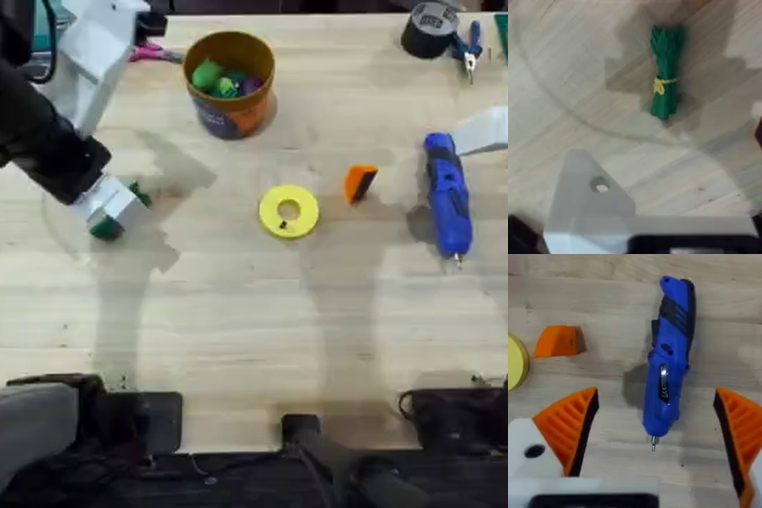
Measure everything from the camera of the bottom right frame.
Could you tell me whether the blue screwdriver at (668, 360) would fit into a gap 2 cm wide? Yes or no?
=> No.
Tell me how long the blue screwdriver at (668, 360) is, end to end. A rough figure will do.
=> 22 cm.
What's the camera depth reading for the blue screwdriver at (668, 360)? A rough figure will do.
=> 32 cm.
